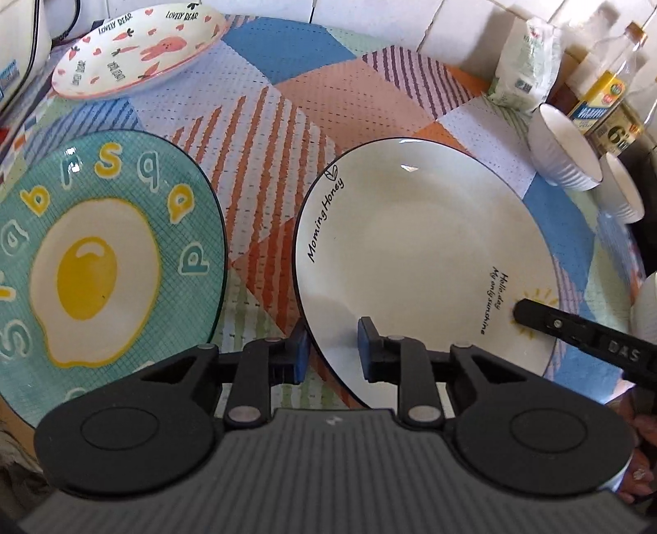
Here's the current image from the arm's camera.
Along the viewing direction, how far away is the spot at 180,80?
a: 4.4 inches
b: 9.1 inches
b
Along the viewing direction, how far away is the spot at 187,209?
a: 11.8 inches
b: 6.5 inches
c: 3.6 inches
d: 21.3 inches
b
Along the viewing direction, how far away is the spot at 528,35?
a: 18.3 inches
b: 9.6 inches
b
Along the viewing direction, how far away is the spot at 187,266?
a: 12.2 inches
b: 6.2 inches
c: 46.5 inches
d: 23.8 inches
b
Along the viewing direction, how far away is the spot at 303,345?
a: 10.1 inches
b: 4.6 inches
b
Along the viewing direction, how far away is the spot at 101,226?
a: 26.8 inches
b: 10.2 inches
c: 16.5 inches
d: 6.3 inches
d
How far off is the spot at 187,266 from the spot at 180,80?
a: 13.7 inches
b: 7.7 inches
c: 4.4 inches
d: 2.5 inches
b
